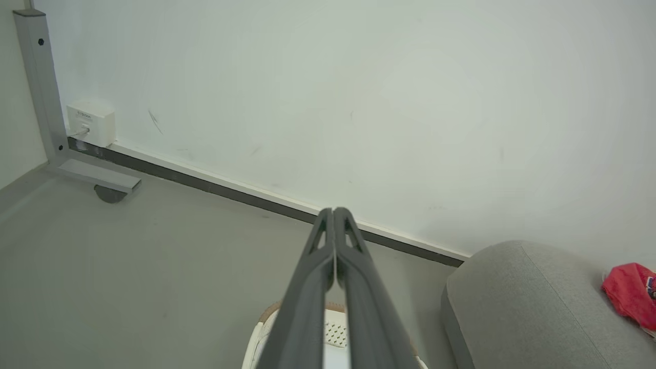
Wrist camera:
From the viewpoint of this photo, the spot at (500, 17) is 0.498 m away.
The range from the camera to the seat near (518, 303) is 0.484 m.
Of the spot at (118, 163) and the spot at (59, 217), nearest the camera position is the spot at (59, 217).
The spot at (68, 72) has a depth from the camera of 0.564 m.
